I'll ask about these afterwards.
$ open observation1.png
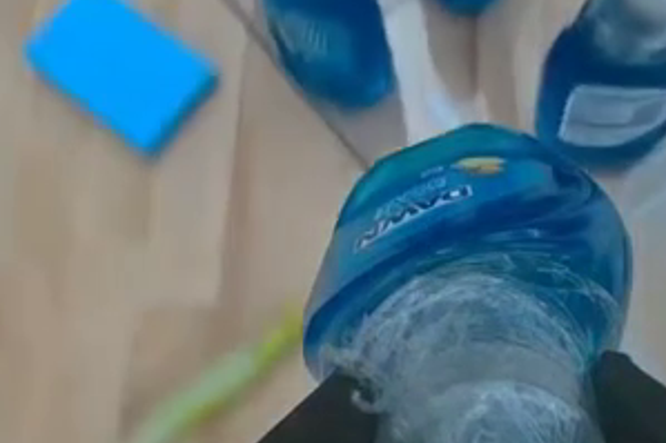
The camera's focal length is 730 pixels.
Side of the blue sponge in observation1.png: left.
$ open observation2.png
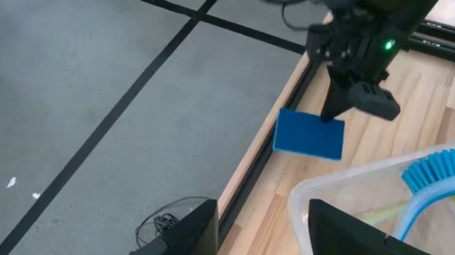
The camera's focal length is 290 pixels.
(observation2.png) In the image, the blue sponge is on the right.
